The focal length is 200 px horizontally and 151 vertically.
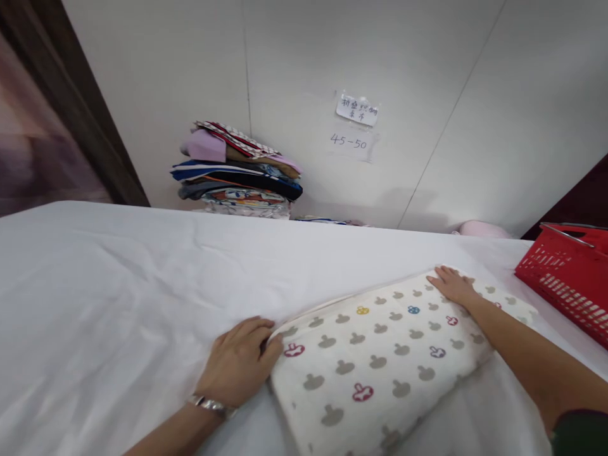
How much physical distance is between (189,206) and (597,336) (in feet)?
4.536

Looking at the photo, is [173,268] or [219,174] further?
[219,174]

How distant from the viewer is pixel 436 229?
54.86 inches

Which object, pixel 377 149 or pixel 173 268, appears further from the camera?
pixel 377 149

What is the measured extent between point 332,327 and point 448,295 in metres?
0.295

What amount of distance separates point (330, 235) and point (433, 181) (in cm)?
104.8

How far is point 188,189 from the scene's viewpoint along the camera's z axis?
2.973 ft

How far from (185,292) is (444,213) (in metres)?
1.690

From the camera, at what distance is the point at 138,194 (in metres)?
1.622

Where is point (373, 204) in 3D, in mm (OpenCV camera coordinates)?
(484, -215, 1292)

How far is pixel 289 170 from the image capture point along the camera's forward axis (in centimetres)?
89.6

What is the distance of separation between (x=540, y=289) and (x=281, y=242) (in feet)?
2.608

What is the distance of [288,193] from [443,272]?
730 mm

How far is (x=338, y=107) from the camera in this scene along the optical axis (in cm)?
92.8

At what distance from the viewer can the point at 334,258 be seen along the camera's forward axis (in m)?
0.552

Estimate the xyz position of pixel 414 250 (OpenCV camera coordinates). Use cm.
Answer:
(37.0, 10.0, 59.0)

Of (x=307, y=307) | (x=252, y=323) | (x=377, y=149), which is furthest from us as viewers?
(x=377, y=149)

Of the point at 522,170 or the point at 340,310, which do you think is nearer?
the point at 340,310

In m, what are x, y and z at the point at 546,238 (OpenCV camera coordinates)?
(0.651, 0.037, 0.374)

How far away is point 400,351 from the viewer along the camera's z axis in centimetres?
29.6

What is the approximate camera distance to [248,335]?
32.2 cm

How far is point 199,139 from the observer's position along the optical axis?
2.769 ft

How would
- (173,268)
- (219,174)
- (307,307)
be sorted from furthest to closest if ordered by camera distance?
1. (219,174)
2. (173,268)
3. (307,307)
